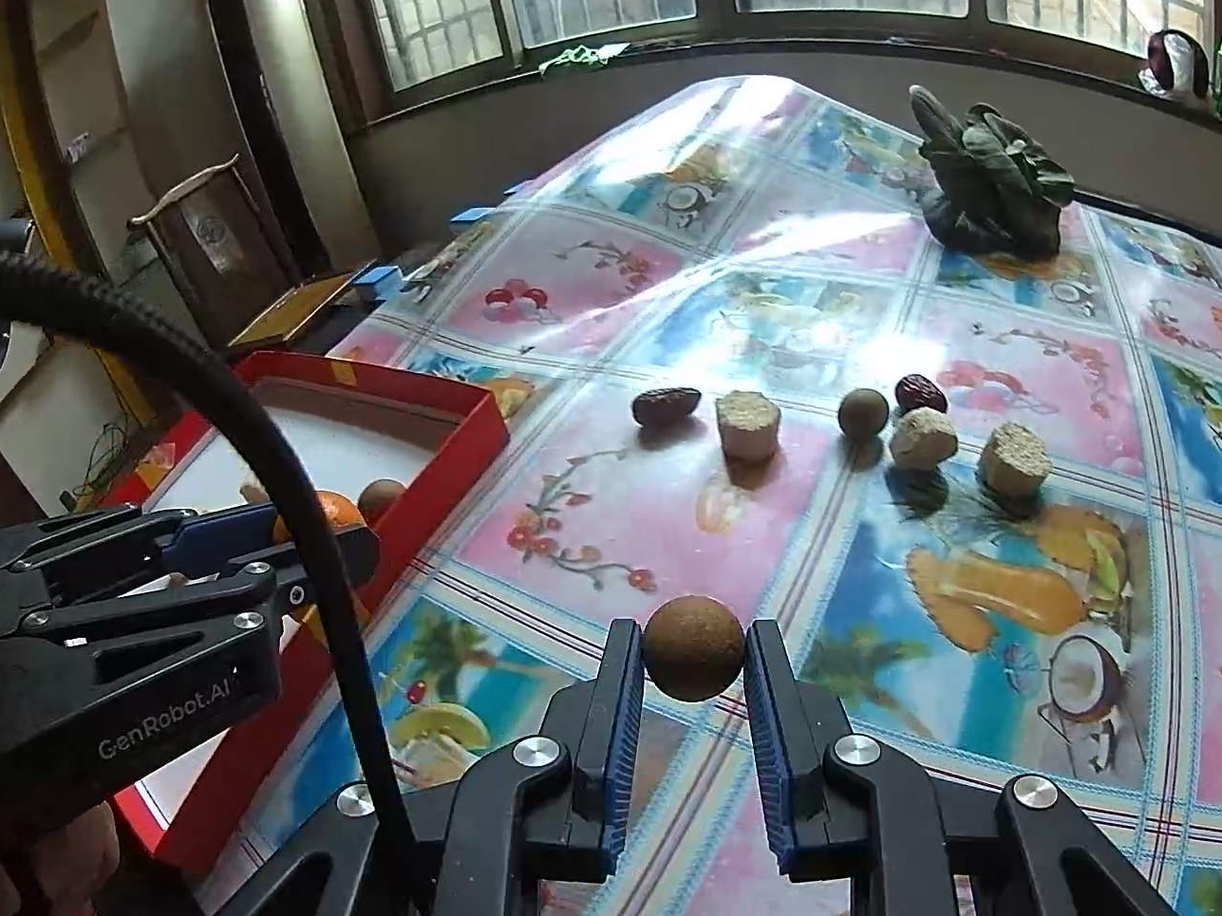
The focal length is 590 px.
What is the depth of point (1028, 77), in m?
0.805
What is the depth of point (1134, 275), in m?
0.342
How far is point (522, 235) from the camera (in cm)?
40.6
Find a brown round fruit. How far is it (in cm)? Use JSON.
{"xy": [690, 638], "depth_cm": 11.9}
